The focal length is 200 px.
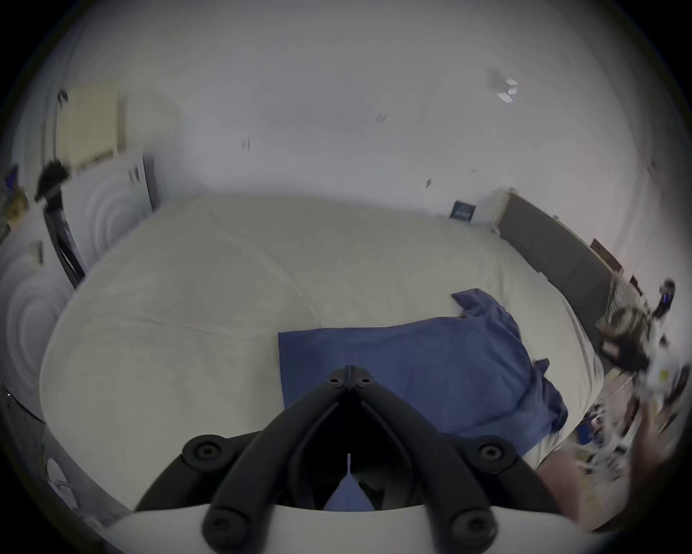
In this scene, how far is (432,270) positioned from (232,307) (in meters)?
0.596

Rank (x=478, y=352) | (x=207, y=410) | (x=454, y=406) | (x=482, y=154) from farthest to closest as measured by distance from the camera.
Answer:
(x=482, y=154) → (x=478, y=352) → (x=454, y=406) → (x=207, y=410)

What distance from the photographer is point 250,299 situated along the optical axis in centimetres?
42.1

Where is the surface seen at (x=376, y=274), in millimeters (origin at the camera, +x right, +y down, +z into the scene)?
(85, -10, 575)

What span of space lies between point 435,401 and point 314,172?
101.2 centimetres

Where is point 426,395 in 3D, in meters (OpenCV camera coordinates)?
(0.149, 0.219, 0.323)

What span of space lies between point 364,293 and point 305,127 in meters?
0.816

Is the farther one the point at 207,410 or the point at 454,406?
the point at 454,406

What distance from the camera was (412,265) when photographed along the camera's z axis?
2.124 feet

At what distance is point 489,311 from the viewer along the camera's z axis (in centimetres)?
48.3

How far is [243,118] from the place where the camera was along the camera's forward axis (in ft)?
2.285

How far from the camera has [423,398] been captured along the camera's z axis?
31.8 cm

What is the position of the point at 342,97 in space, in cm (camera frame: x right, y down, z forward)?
(-2.0, -82.2, 69.8)

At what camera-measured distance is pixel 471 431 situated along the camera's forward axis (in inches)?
10.39

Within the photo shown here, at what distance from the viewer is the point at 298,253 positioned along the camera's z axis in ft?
1.935

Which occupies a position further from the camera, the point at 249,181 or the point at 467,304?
the point at 249,181

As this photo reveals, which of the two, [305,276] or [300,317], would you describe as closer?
[300,317]

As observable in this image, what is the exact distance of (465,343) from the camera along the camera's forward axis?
0.423 m

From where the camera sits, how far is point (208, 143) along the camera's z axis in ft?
2.397

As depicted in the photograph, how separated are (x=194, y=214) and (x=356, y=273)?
0.742 metres

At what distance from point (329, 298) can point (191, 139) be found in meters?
1.088

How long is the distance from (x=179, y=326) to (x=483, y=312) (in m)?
0.743

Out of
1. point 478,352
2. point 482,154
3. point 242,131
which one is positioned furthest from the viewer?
point 482,154
